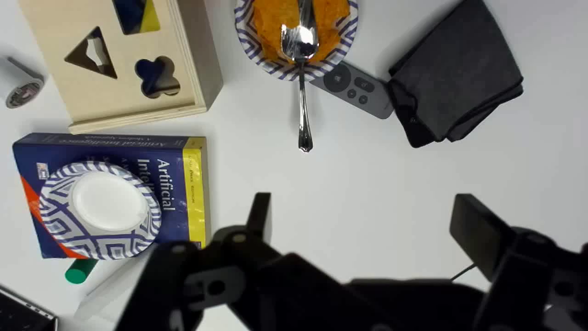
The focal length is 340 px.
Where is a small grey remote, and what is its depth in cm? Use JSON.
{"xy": [358, 91], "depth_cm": 48.1}
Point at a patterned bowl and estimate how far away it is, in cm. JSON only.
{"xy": [245, 35], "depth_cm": 41.1}
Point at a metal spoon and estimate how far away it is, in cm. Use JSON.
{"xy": [303, 110], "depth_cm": 45.5}
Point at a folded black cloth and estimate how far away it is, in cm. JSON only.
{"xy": [464, 69], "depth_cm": 47.0}
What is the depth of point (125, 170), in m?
0.438
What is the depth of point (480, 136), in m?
0.533
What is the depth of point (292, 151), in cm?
52.0
